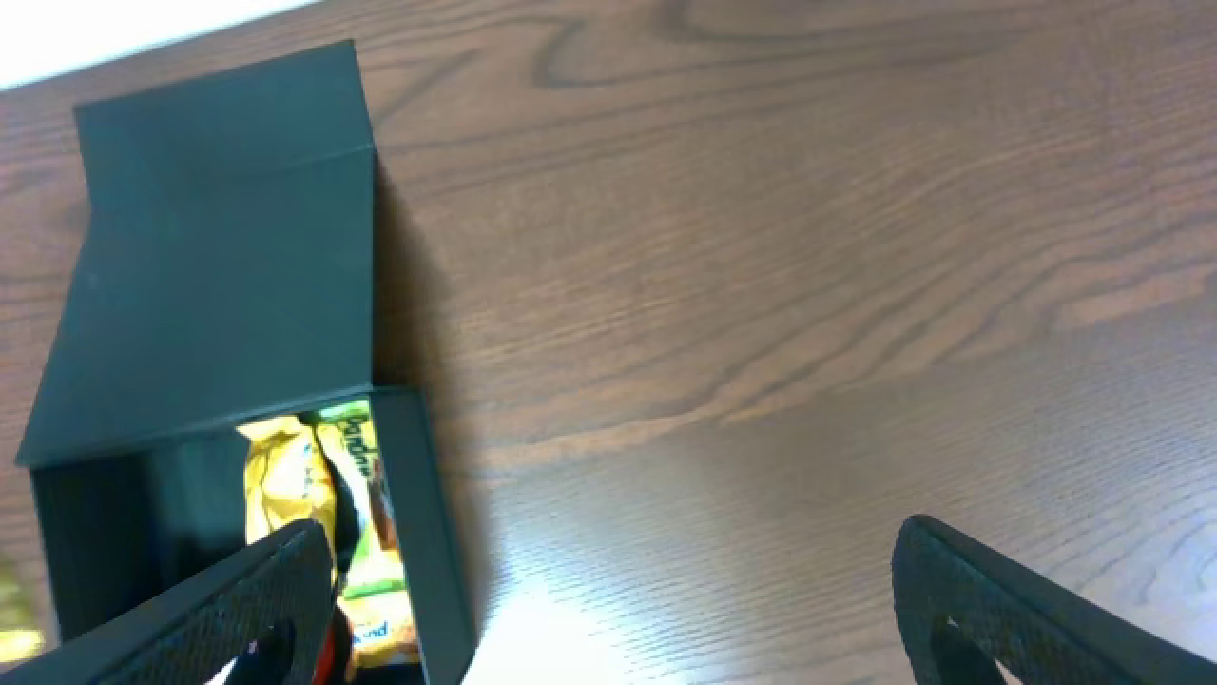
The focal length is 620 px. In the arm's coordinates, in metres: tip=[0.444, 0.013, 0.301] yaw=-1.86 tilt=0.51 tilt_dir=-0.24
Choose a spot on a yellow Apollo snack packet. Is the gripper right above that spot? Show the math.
Yellow Apollo snack packet: pixel (289, 486)
Going straight down, the gripper lands at: (620, 430)
Gap right in the image ≈ -0.199 m
Gap up in the image ≈ -0.031 m
Image right, in the arm's axes = (cos(yaw), sin(yaw)) = (cos(-1.86), sin(-1.86)) = (-0.285, -0.958)
Image up, in the arm's axes = (-sin(yaw), cos(yaw)) = (0.958, -0.285)
Move = gap right · image right + gap up · image up = -0.199 · (-0.285, -0.958) + (-0.031) · (0.958, -0.285) = (0.027, 0.199) m
Target = tip + move = (0.444, 0.013) + (0.027, 0.199) = (0.471, 0.212) m
Length of the move = √(0.027² + 0.199²) = 0.201 m
Lined up (within 0.02 m)? 0.201 ≥ 0.02, so no
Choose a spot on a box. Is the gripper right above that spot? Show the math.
Box: pixel (213, 339)
Going straight down, the gripper lands at: (620, 430)
Gap right in the image ≈ -0.236 m
Gap up in the image ≈ 0.055 m
Image right, in the arm's axes = (cos(yaw), sin(yaw)) = (cos(-1.86), sin(-1.86)) = (-0.285, -0.958)
Image up, in the arm's axes = (-sin(yaw), cos(yaw)) = (0.958, -0.285)
Move = gap right · image right + gap up · image up = -0.236 · (-0.285, -0.958) + 0.055 · (0.958, -0.285) = (0.120, 0.210) m
Target = tip + move = (0.444, 0.013) + (0.120, 0.210) = (0.564, 0.223) m
Length of the move = √(0.120² + 0.210²) = 0.242 m
Lined up (within 0.02 m)? 0.242 ≥ 0.02, so no
